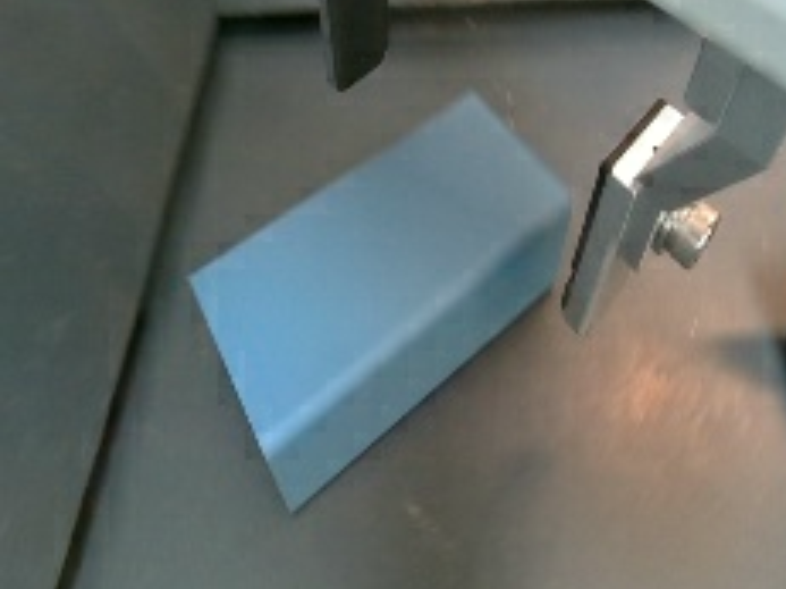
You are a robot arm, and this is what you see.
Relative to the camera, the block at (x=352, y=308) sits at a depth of 14 cm.
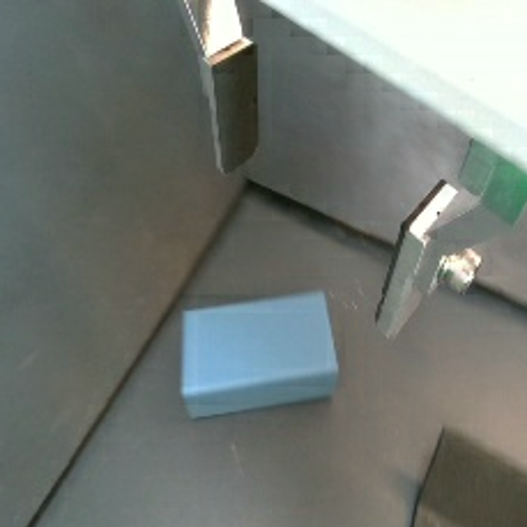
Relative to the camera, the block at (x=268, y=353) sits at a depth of 24 cm.
